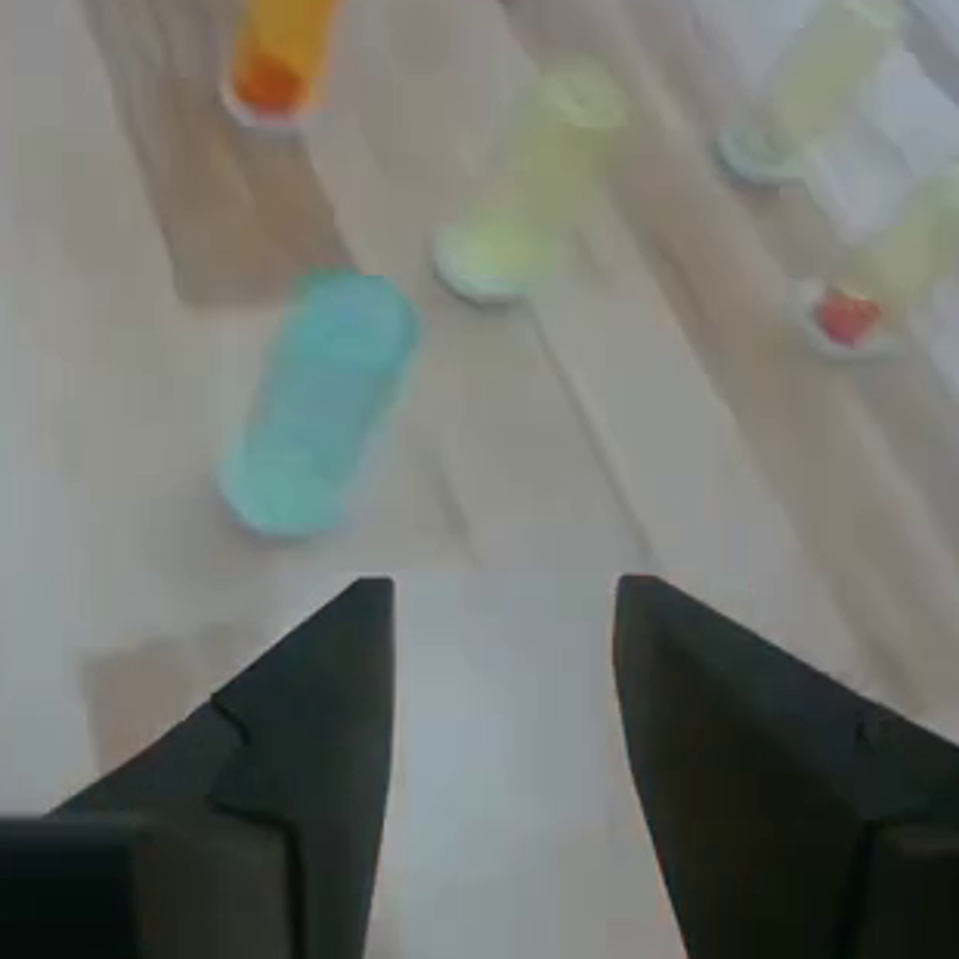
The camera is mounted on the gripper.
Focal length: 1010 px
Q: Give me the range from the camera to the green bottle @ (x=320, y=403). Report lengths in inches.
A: About 7.0in from the camera.
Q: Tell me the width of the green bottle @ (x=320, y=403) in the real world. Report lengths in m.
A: I'd put it at 0.024m.
